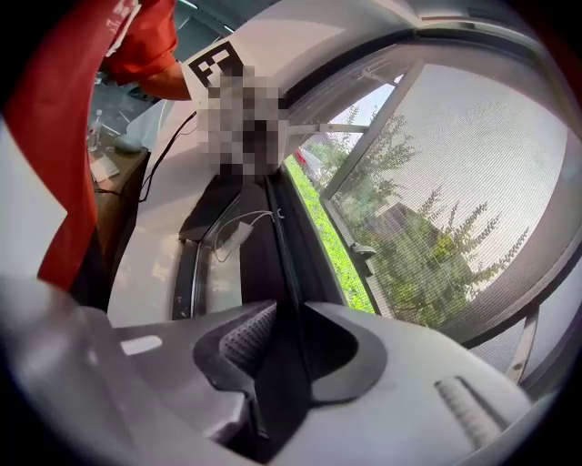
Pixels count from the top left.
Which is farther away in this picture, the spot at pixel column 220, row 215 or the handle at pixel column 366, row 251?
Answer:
spot at pixel column 220, row 215
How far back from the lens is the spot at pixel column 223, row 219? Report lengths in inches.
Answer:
24.6
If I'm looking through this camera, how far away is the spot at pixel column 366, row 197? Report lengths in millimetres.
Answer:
450
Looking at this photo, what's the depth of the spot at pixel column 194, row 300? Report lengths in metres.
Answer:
0.536
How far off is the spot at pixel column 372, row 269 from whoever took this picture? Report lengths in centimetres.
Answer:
38.2
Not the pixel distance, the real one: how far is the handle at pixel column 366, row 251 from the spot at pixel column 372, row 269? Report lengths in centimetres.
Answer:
6.2
